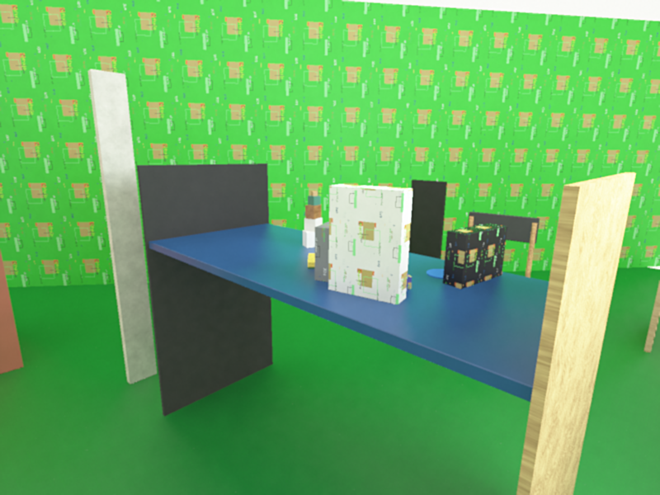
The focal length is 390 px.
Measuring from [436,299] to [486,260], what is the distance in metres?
0.245

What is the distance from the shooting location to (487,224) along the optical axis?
121.0 cm

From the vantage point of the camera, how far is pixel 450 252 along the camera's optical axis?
3.636ft

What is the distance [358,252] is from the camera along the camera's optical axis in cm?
100.7

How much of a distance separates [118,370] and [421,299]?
1951 millimetres

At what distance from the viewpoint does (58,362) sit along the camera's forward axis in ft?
7.472

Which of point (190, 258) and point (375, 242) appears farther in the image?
point (190, 258)

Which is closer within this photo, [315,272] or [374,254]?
[374,254]

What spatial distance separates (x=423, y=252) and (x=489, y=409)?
121.2cm

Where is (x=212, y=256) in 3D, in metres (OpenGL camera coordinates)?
(-0.431, -0.032, -1.415)

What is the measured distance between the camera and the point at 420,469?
153.3 centimetres

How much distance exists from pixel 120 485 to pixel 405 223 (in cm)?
144.6

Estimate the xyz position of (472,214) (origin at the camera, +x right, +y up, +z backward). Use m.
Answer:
(0.945, 0.216, -2.563)

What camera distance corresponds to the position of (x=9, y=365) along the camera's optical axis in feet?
7.132

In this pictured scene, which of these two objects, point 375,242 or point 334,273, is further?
point 334,273

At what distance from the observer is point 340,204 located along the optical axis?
1.007m

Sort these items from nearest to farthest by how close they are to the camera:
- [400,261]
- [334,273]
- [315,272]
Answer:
[400,261] → [334,273] → [315,272]

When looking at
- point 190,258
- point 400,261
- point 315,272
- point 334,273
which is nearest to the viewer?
point 400,261

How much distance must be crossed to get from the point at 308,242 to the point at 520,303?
32.03 inches

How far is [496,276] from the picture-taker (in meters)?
1.206

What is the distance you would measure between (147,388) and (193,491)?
0.779m

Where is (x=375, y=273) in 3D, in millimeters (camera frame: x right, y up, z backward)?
(118, -67, -993)

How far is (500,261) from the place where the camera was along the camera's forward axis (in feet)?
3.950
